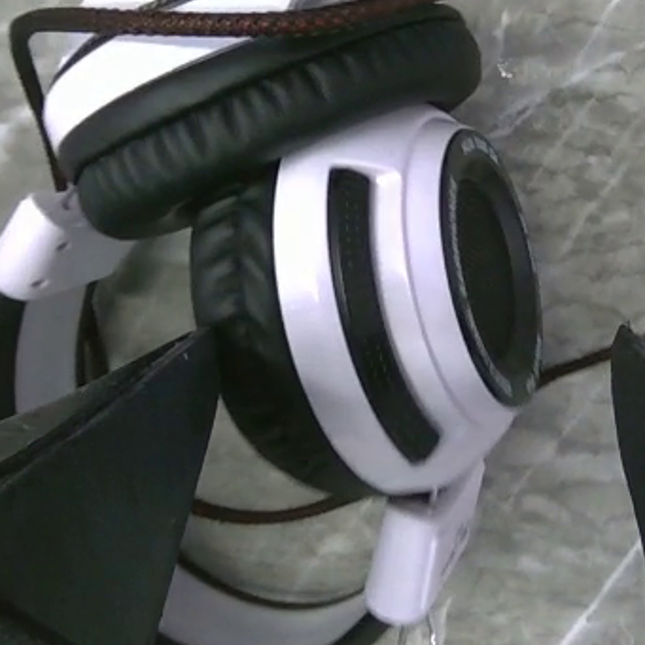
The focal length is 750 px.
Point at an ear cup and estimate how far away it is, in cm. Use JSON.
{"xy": [235, 290], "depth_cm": 14.6}
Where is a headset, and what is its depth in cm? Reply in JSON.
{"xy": [366, 284], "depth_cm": 14.6}
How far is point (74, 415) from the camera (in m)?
0.099
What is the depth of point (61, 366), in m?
0.245
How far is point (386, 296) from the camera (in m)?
0.148
